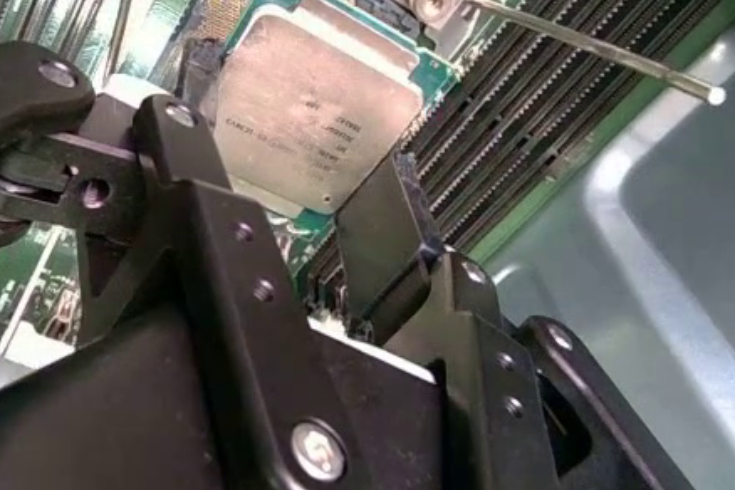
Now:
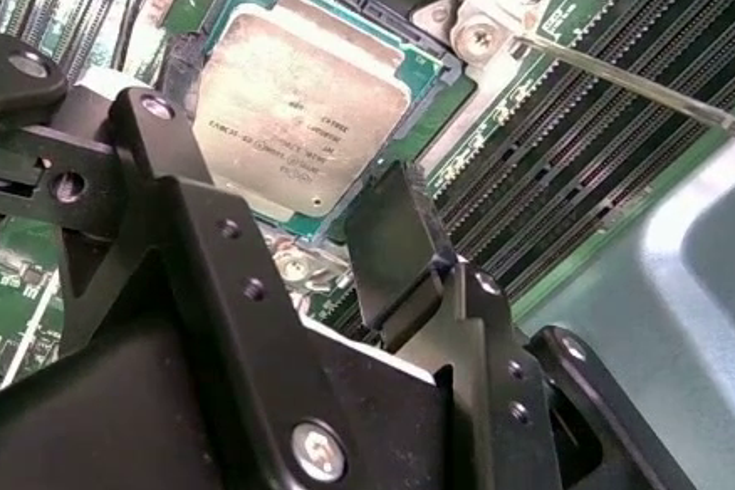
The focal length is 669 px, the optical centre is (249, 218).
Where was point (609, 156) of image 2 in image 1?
[553, 108]
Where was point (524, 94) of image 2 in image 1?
[477, 53]
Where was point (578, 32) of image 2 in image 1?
out of view
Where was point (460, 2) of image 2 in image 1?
out of view
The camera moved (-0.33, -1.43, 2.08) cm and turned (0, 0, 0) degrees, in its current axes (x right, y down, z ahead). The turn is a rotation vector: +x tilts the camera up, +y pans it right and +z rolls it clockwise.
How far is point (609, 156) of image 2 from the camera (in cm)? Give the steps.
Same point in image 1: (553, 108)
Lens distortion: small
With the camera's turn undone = (553, 108) rotated by (0, 0, 0) degrees = (553, 108)
Parallax in x = 553 - 609 = -56 px
Pixels from centre = 553 - 249 = 304 px
Depth = (focal length * move right - pixels from centre * move ahead) / parallax = (669 * (-0.33) - 304 * 2.08) / (-56) = (-220.77 - 632.32) / (-56) = -853.09 / (-56) = 15.2 cm
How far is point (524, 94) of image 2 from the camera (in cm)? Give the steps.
Same point in image 1: (477, 53)
Lens distortion: small
With the camera's turn undone = (477, 53) rotated by (0, 0, 0) degrees = (477, 53)
Parallax in x = 477 - 524 = -47 px
Pixels from centre = 477 - 249 = 228 px
Depth = (focal length * move right - pixels from centre * move ahead) / parallax = (669 * (-0.33) - 228 * 2.08) / (-47) = (-220.77 - 474.24) / (-47) = -695.01 / (-47) = 14.8 cm
